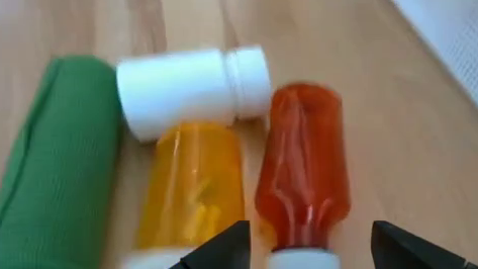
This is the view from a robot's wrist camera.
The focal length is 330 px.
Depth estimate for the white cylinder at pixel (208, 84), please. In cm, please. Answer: 14.6 cm
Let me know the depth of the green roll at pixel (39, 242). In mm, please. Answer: 113 mm
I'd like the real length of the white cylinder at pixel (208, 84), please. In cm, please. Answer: 6.6 cm
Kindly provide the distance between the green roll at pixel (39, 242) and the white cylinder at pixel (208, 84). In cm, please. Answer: 8.9 cm
